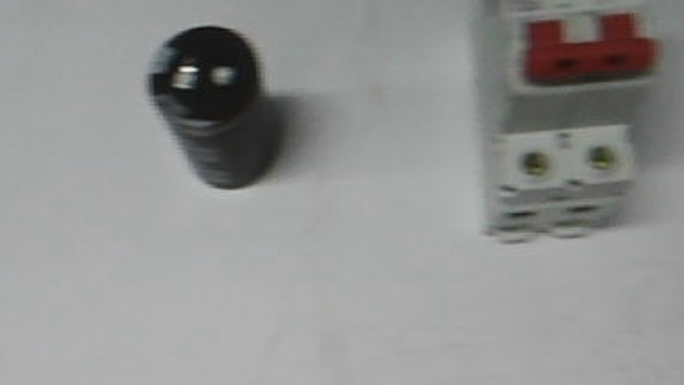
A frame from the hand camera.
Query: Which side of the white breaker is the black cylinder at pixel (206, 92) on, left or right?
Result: left
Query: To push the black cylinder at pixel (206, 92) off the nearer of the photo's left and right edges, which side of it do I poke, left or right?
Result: right
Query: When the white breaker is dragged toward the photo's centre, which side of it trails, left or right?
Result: right
